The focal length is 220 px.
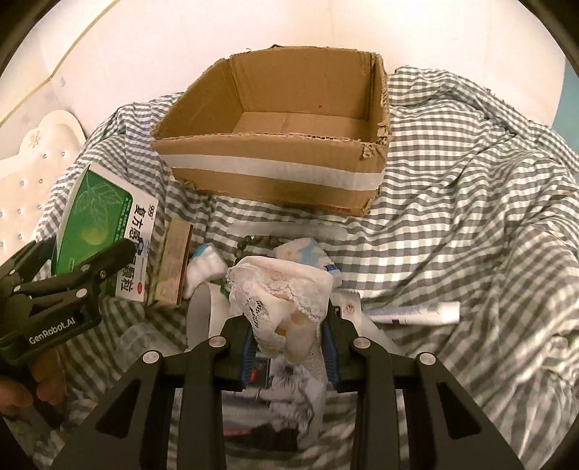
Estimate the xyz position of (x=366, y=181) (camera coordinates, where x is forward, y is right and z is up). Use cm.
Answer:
(19.4, 7.6, 5.7)

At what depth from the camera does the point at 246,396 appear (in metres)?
0.12

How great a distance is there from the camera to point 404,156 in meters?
0.30

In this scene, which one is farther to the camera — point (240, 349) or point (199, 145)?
point (199, 145)

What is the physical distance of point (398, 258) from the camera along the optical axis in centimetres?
23.2

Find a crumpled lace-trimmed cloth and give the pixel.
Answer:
(286,289)

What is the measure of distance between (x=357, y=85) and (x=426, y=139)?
150 millimetres

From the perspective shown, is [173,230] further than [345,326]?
Yes

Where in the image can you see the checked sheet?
(470, 217)

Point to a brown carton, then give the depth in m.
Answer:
(172, 256), 0.226 m

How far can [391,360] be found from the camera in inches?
2.43

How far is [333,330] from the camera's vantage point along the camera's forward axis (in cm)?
8.5

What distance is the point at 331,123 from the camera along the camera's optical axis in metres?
0.35

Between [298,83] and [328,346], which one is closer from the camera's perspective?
[328,346]

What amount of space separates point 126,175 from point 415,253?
1.681 feet

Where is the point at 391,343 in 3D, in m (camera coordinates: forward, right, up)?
(0.174, 0.098, -0.093)

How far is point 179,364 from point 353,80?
42.1 cm

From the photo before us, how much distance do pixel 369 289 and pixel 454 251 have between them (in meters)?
0.12

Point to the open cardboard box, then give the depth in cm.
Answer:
[286,119], 37.8 cm

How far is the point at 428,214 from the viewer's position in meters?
0.25

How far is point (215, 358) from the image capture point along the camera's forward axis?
0.07 meters

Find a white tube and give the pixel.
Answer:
(416,310)
